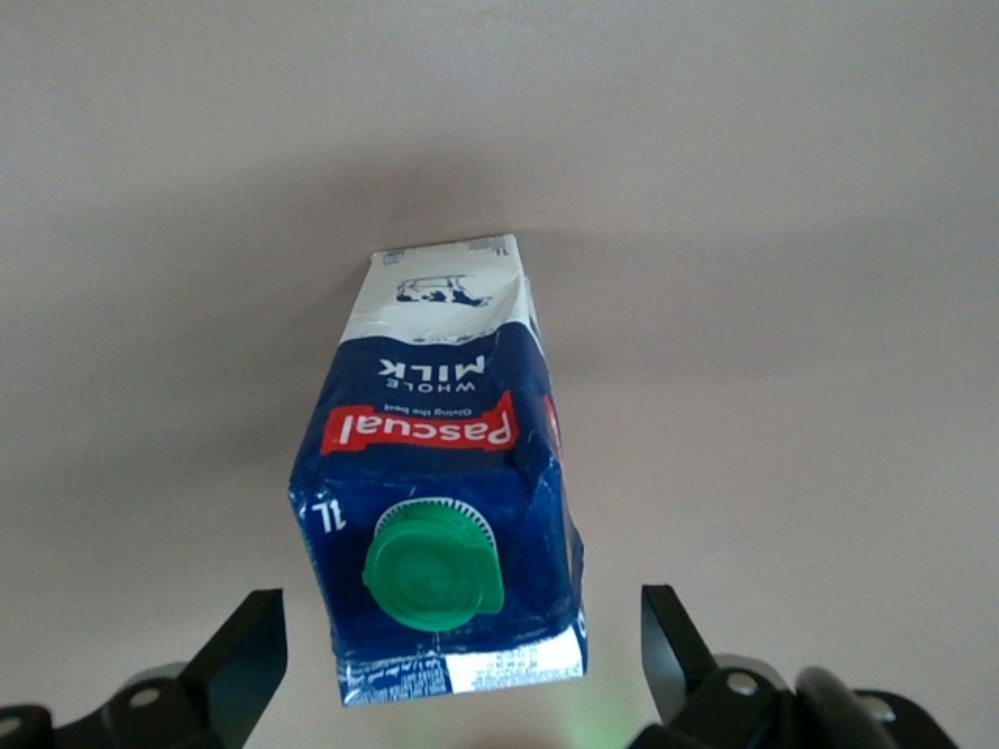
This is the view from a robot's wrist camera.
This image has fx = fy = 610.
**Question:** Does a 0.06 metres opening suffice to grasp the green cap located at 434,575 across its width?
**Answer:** yes

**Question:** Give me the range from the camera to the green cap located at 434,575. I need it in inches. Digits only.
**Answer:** 5.8

